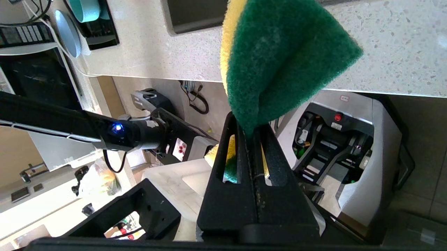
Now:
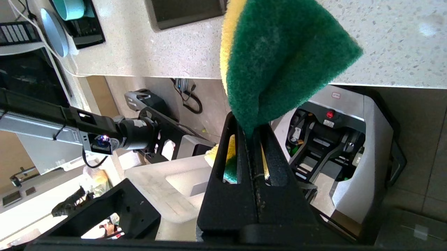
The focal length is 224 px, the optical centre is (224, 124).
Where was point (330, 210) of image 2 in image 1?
[336, 212]
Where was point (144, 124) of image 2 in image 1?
[156, 124]
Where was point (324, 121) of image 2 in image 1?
[332, 124]
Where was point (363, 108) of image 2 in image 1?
[372, 111]
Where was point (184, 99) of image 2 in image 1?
[190, 99]
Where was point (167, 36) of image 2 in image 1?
[182, 40]
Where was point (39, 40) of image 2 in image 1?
[53, 40]
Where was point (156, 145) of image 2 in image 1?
[168, 145]
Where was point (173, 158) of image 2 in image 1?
[184, 159]
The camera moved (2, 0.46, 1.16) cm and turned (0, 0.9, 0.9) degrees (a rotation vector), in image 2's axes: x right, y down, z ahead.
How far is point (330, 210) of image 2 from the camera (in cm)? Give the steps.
In image 1: (336, 212)
Lens distortion: small
Corrected for the turn = (336, 212) rotated by (0, -0.9, -0.9) degrees = (333, 210)
Shift in x = 333 − 330 = 3 px, too small to triangulate
Depth by eye ≈ 113.8 cm
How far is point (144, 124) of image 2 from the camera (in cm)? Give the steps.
In image 1: (156, 124)
Lens distortion: small
Corrected for the turn = (156, 124) rotated by (0, -0.9, -0.9) degrees = (152, 125)
Shift in x = 152 − 144 = 8 px, too small to triangulate
Depth by eye ≈ 64.7 cm
